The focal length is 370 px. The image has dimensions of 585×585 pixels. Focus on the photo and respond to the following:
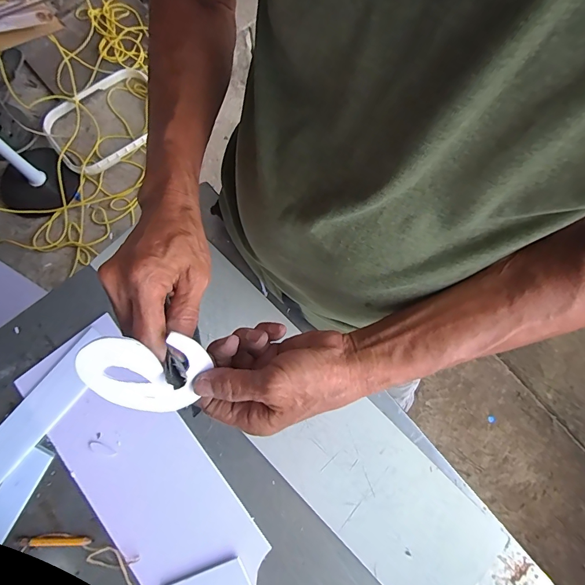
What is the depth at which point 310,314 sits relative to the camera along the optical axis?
444mm

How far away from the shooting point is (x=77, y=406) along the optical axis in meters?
0.46

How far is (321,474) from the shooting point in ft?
1.49

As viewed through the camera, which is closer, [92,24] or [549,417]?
[549,417]

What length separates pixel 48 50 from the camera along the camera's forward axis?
4.791 ft

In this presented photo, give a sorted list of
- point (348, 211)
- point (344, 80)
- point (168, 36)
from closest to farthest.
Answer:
point (344, 80), point (348, 211), point (168, 36)

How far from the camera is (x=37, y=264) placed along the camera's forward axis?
129.2 cm

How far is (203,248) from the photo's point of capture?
0.30 m

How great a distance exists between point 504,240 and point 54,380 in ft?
1.68

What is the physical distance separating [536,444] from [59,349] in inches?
52.87

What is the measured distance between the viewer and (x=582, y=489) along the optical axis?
46.37 inches

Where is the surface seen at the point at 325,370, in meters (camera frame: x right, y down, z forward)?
(0.023, 0.055, 0.265)

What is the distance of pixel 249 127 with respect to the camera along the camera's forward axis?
312 mm

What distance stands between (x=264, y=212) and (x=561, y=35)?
20.7cm

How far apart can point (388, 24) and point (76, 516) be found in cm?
56.1

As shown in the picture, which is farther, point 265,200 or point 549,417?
point 549,417

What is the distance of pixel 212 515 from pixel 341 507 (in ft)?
0.50

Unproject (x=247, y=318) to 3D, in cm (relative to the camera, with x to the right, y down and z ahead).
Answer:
(-6.2, 3.4, 50.1)

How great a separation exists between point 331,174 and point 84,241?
131.3cm

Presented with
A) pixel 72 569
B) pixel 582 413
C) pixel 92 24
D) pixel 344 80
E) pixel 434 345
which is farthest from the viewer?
pixel 92 24

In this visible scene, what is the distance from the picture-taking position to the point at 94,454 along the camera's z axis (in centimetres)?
44.9

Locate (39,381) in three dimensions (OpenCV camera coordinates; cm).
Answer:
(-32.2, 11.3, 46.6)

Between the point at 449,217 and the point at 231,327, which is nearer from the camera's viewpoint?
the point at 449,217
